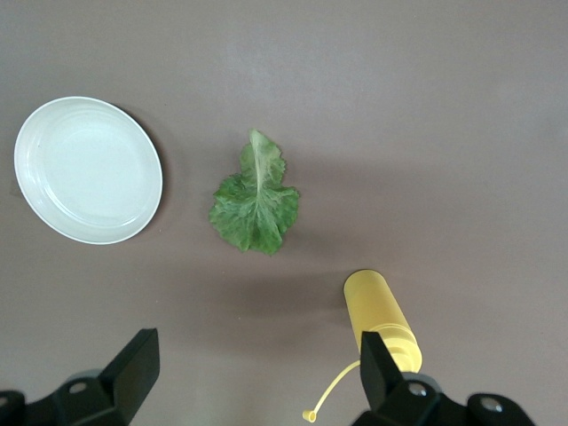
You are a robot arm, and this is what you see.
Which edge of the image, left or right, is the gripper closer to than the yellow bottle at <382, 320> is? left
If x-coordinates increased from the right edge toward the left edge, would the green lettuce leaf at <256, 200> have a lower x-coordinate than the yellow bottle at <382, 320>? no
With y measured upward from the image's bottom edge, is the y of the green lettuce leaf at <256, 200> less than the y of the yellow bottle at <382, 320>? no
